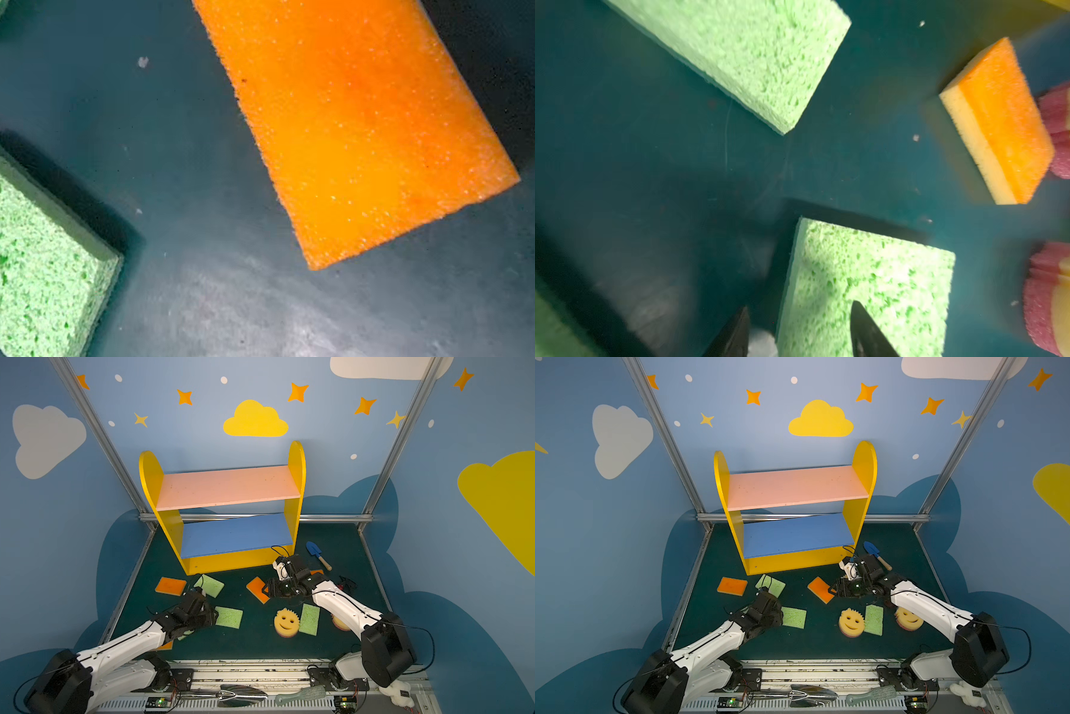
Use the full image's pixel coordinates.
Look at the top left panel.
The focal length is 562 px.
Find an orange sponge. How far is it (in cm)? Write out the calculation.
Location: (345, 62)
Edges: (242, 110), (427, 17)
Size in pixels = √((427 − 242)² + (110 − 17)²) = 207 px
Real size ≈ 6.6 cm
Depth = focal length × real size / size in pixels = 562 × 6.6 / 207 = 17.9 cm
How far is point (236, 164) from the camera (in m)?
0.23
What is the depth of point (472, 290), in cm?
18.1
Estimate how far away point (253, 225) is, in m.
0.22
